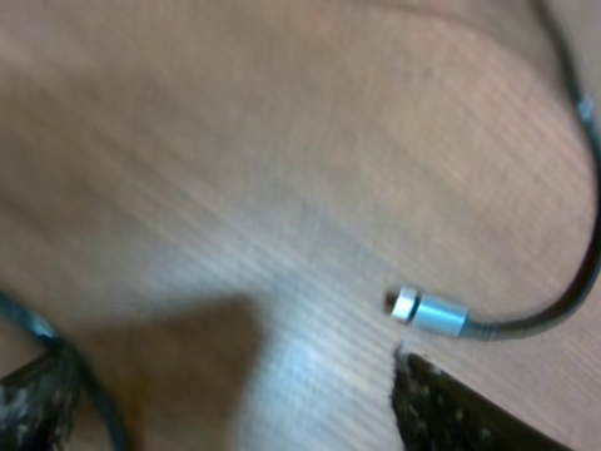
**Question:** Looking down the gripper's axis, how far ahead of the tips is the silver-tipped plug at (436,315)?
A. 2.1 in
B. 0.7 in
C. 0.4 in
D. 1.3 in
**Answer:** A

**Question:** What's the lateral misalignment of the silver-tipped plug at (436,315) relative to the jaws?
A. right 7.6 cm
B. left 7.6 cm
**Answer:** A

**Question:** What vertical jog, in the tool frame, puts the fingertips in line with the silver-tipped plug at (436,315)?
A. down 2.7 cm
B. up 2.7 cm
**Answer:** A

